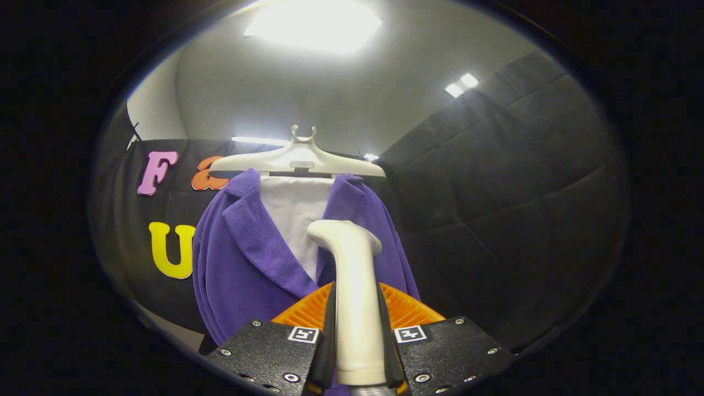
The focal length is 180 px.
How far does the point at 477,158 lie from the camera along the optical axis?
57.1 cm

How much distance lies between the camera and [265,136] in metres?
2.574

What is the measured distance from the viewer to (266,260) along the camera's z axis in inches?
8.52

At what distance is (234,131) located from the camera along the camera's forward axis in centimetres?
221.1

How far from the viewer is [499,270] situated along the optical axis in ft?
1.455

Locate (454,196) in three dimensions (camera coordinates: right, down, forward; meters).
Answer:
(0.403, -0.043, 0.673)

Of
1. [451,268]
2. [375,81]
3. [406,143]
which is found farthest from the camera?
[375,81]

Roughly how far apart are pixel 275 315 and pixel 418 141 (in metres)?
1.008

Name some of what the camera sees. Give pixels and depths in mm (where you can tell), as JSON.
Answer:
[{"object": "smaller lamp", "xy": [461, 84]}, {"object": "purple jacket", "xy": [247, 259], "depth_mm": 217}, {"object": "white hanger", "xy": [300, 159]}, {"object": "white garment steamer", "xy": [354, 286], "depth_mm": 112}, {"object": "pale ceiling", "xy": [340, 93], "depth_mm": 1966}, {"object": "bright light panel", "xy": [314, 25]}]

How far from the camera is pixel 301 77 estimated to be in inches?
61.78

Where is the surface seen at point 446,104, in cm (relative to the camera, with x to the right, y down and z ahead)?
(44.6, -57.1, 68.0)

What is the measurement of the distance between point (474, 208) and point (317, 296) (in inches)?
26.34

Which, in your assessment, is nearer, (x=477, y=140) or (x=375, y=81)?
(x=477, y=140)

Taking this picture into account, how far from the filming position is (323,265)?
0.250m

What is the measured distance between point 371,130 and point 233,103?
2304mm

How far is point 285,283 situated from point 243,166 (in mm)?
273

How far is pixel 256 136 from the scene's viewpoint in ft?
8.233

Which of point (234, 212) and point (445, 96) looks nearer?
point (234, 212)
